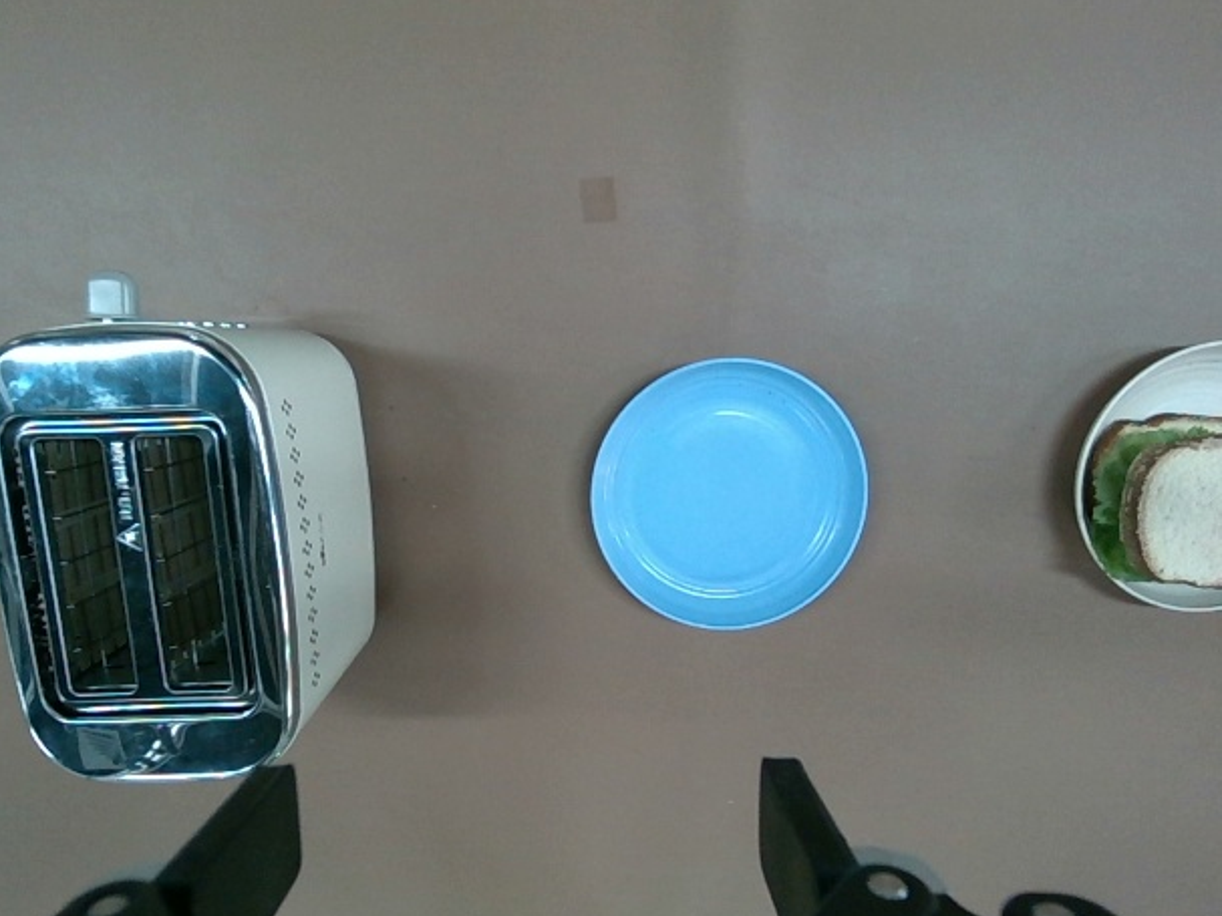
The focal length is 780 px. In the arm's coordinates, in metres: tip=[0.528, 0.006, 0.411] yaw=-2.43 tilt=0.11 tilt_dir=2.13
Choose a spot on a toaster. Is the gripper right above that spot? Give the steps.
Toaster: pixel (172, 466)
Where the gripper would land: (579, 458)
Gap right in the image ≈ -0.214 m
Gap up in the image ≈ 0.026 m
Image right, in the arm's axes = (cos(yaw), sin(yaw)) = (cos(-2.43), sin(-2.43)) = (-0.757, -0.653)
Image up, in the arm's axes = (-sin(yaw), cos(yaw)) = (0.653, -0.757)
Move = gap right × image right + gap up × image up = -0.214 × (-0.757, -0.653) + 0.026 × (0.653, -0.757) = (0.179, 0.120) m
Target = tip + move = (0.528, 0.006) + (0.179, 0.120) = (0.707, 0.126) m
Distance to move = √(0.179² + 0.120²) = 0.216 m
Lined up (within 0.02 m)? 0.216 ≥ 0.02, so no
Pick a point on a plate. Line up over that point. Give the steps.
Plate: pixel (731, 476)
Where the gripper would land: (579, 458)
Gap right in the image ≈ 0.111 m
Gap up in the image ≈ -0.014 m
Image right, in the arm's axes = (cos(yaw), sin(yaw)) = (cos(-2.43), sin(-2.43)) = (-0.757, -0.653)
Image up, in the arm's axes = (-sin(yaw), cos(yaw)) = (0.653, -0.757)
Move = gap right × image right + gap up × image up = 0.111 × (-0.757, -0.653) + (-0.014) × (0.653, -0.757) = (-0.093, -0.062) m
Target = tip + move = (0.528, 0.006) + (-0.093, -0.062) = (0.435, -0.056) m
Distance to move = √((-0.093)² + (-0.062)²) = 0.112 m
Already lined up (within 0.02 m)? 0.112 ≥ 0.02, so no
